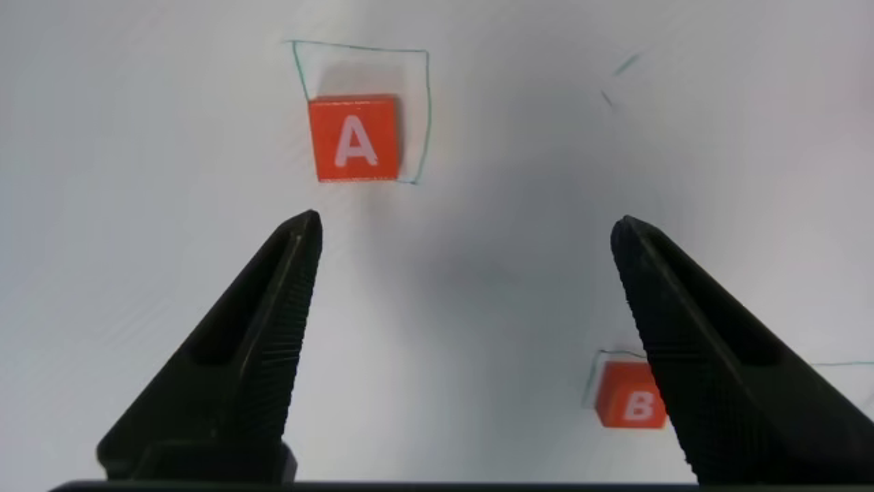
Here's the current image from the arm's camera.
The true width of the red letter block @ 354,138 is 0.030 metres.
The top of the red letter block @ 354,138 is 0.016 metres above the table.
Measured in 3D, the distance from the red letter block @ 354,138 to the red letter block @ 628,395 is 0.169 metres.
